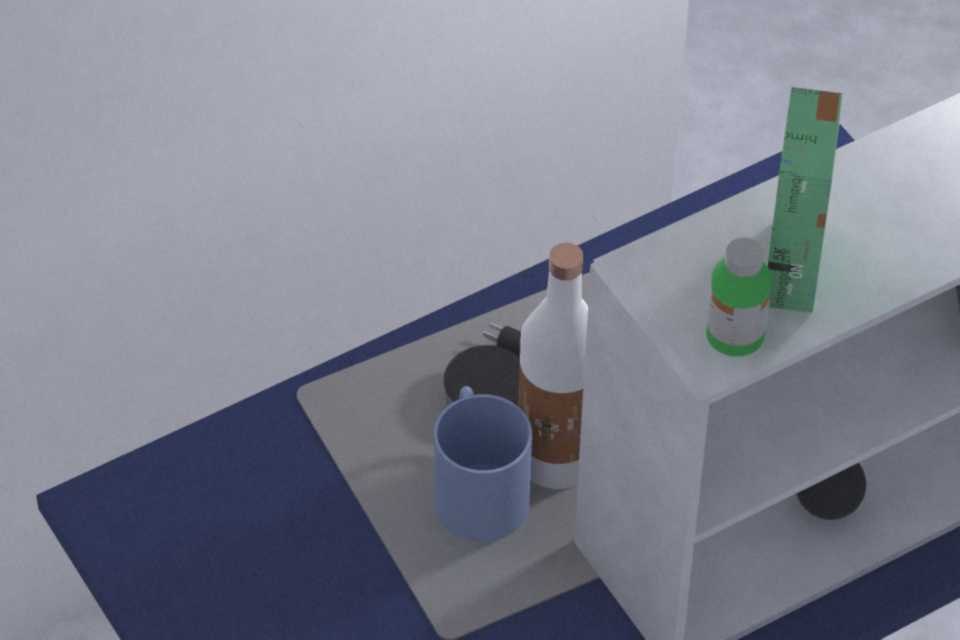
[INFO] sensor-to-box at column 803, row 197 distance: 2.51 m
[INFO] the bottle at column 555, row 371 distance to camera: 2.87 m
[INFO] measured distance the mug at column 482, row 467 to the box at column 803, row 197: 0.62 m
